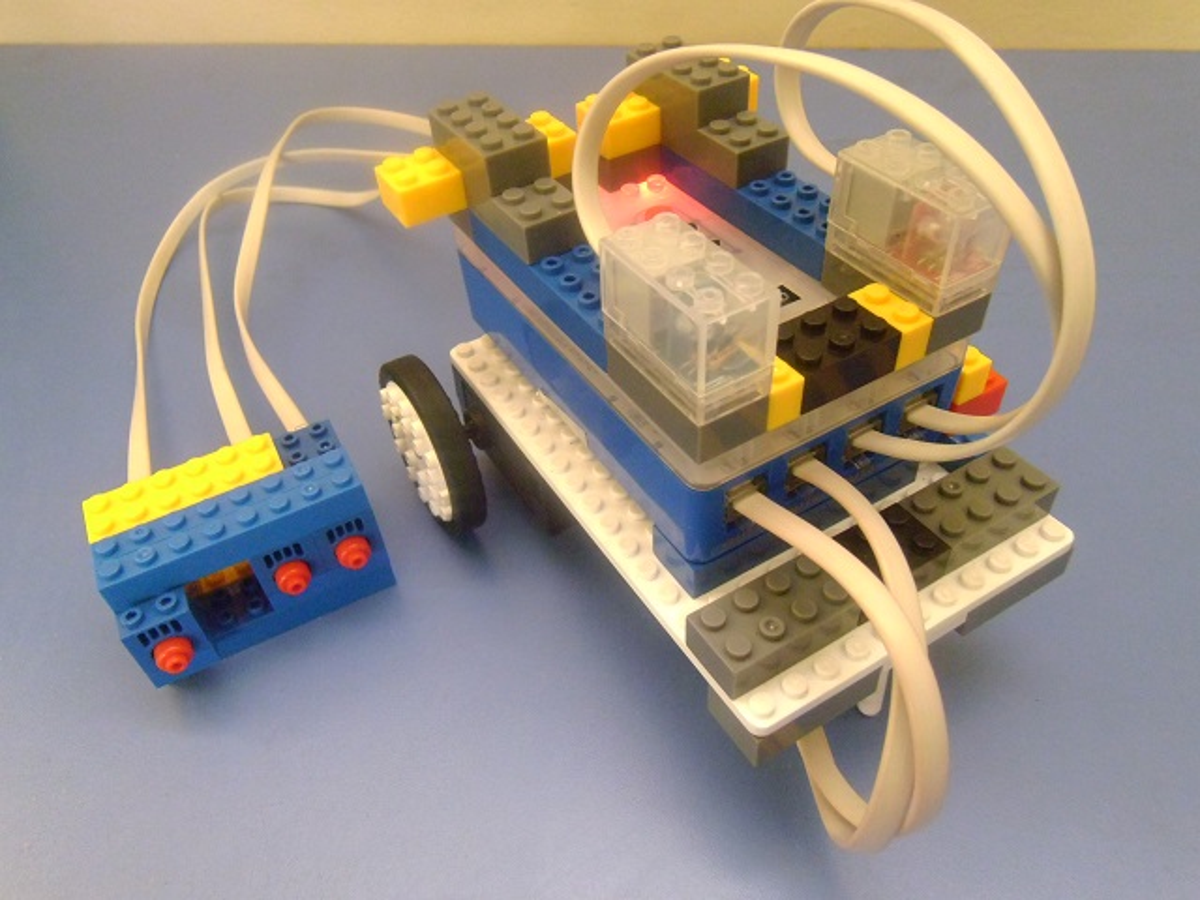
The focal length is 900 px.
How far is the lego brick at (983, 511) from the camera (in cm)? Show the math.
Edges: (910, 564), (1054, 480)
True size ≈ 3.7 cm
Size in pixels = √((1054 − 910)² + (564 − 480)²) = 167 px
Distance from the camera = focal length × true size ÷ size in pixels = 900 × 3.7 ÷ 167 = 19.9 cm
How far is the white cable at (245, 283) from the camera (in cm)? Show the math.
Edges: (392, 153), (127, 480)
True size ≈ 14.2 cm
Size in pixels = √((392 − 127)² + (480 − 153)²) = 421 px
Distance from the camera = focal length × true size ÷ size in pixels = 900 × 14.2 ÷ 421 = 30.4 cm
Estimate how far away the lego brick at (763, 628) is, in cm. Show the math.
Edges: (701, 663), (837, 584)
True size ≈ 3.2 cm
Size in pixels = √((837 − 701)² + (663 − 584)²) = 157 px
Distance from the camera = focal length × true size ÷ size in pixels = 900 × 3.2 ÷ 157 = 18.3 cm
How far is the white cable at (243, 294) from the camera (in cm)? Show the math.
Edges: (309, 188), (230, 444)
True size ≈ 8.8 cm
Size in pixels = √((309 − 230)² + (444 − 188)²) = 268 px
Distance from the camera = focal length × true size ÷ size in pixels = 900 × 8.8 ÷ 268 = 29.6 cm
